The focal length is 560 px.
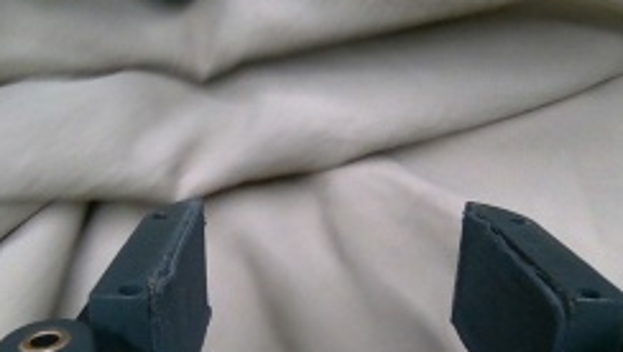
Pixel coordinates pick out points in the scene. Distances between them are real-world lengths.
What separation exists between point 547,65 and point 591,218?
0.151 feet

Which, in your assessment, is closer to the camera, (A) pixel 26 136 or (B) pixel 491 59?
(A) pixel 26 136

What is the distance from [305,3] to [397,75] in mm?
34

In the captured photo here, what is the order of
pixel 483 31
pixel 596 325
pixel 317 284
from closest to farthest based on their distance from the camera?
pixel 596 325, pixel 317 284, pixel 483 31

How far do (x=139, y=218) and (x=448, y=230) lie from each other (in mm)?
72

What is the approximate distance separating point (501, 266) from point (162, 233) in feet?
0.176

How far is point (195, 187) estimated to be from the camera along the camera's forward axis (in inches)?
5.20

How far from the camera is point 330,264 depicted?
120 millimetres

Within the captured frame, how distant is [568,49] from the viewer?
6.35 inches

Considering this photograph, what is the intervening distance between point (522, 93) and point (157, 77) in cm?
9.8

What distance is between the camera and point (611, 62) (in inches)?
6.46

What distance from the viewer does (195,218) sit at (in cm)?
9.5

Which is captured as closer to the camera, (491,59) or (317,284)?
(317,284)

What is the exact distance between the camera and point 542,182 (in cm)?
14.2

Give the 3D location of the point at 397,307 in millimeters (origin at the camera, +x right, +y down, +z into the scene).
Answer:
(17, 27, 111)

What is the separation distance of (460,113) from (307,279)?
0.206ft

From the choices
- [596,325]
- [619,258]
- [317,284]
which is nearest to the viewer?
[596,325]

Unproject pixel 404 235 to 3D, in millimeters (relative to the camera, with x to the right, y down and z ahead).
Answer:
(21, 14, 123)

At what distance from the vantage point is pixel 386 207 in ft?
0.419

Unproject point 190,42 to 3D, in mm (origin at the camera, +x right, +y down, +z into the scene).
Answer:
(-30, -32, 137)

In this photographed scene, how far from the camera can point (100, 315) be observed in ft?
0.228

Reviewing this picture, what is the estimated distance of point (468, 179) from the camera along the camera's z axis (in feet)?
0.459

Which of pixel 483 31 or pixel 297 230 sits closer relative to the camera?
pixel 297 230
